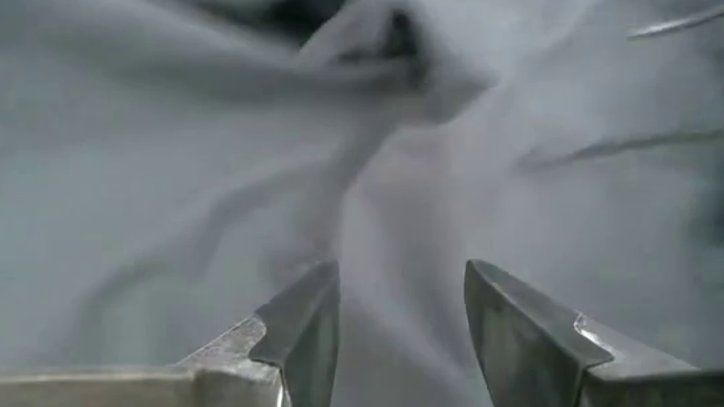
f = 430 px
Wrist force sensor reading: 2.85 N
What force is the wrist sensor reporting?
2.85 N

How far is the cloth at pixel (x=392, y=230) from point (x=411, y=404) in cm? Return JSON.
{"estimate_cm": 7.3}

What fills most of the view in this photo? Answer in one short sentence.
Wrinkled grey fabric fills most of the view.

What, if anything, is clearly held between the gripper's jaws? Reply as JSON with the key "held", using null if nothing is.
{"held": null}

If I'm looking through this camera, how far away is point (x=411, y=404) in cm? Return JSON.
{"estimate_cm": 16.8}

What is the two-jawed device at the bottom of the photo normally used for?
Gripping and picking up objects

